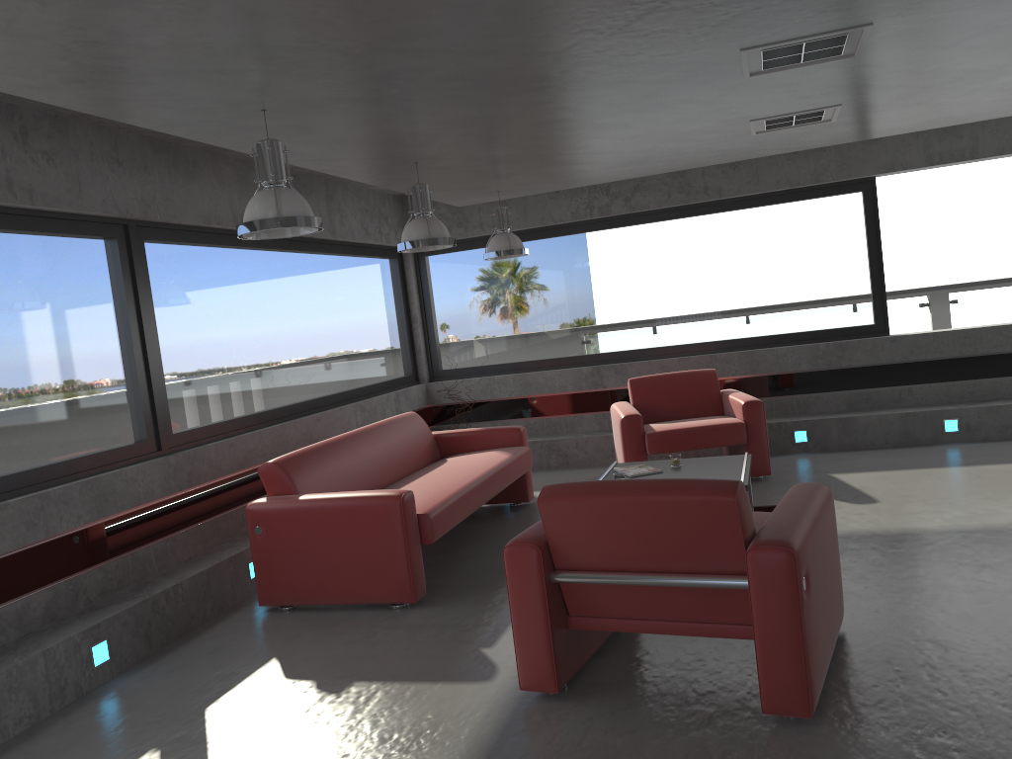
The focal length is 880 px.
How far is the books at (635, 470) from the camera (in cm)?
598.7
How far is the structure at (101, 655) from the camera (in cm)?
438.8
